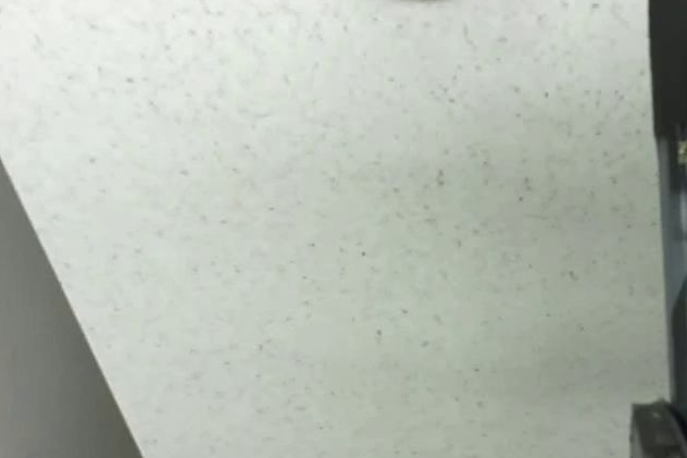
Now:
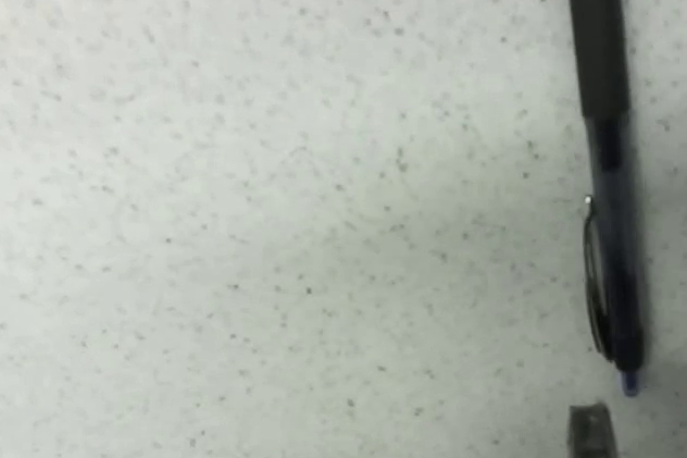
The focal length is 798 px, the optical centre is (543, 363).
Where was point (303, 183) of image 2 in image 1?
[373, 184]
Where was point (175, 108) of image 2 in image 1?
[294, 126]
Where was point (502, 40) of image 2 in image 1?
[517, 116]
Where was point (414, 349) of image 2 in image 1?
[430, 301]
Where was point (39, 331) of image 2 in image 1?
[164, 257]
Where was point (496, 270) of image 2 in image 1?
[493, 256]
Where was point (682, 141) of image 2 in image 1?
[623, 192]
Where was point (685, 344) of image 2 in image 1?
[611, 319]
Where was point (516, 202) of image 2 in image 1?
[512, 215]
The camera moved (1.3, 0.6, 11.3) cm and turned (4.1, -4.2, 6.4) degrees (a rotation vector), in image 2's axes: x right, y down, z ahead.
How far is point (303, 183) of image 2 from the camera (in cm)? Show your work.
In image 1: (373, 184)
Lens distortion: small
Corrected for the turn = (373, 184) rotated by (-4.1, 4.2, -6.4) degrees = (420, 261)
Parallax in x = 420 − 303 = 117 px
Pixels from centre = 420 − 543 = -123 px
Depth = (focal length × move right − pixels from centre × move ahead) / parallax = (798 × 1.3 − (-123) × 11.3) / 117 = (1037.4 − (-1389.9)) / 117 = 2427.3 / 117 = 20.7 cm
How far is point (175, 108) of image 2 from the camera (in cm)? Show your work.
In image 1: (294, 126)
Lens distortion: small
Corrected for the turn = (294, 126) rotated by (-4.1, 4.2, -6.4) degrees = (340, 216)
Parallax in x = 340 − 175 = 165 px
Pixels from centre = 340 − 543 = -203 px
Depth = (focal length × move right − pixels from centre × move ahead) / parallax = (798 × 1.3 − (-203) × 11.3) / 165 = (1037.4 − (-2293.9)) / 165 = 3331.3 / 165 = 20.2 cm
